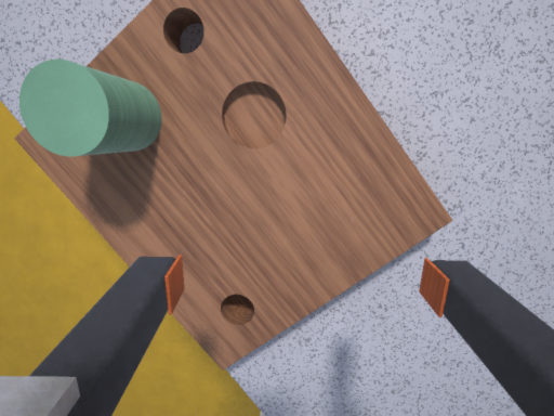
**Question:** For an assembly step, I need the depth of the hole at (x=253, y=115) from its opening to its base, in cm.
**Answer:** 0.7 centimetres

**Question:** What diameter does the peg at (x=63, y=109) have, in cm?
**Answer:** 4.0 centimetres

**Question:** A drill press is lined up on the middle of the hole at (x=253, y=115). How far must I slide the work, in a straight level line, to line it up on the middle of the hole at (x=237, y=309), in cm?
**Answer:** 12.6 centimetres

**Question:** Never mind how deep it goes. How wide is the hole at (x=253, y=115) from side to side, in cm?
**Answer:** 3.8 centimetres

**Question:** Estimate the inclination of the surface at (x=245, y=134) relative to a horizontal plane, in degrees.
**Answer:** 0 deg

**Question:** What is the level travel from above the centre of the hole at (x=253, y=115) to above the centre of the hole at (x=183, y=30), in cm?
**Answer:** 6.0 centimetres

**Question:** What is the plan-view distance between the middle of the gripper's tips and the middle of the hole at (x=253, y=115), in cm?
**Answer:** 6.3 centimetres

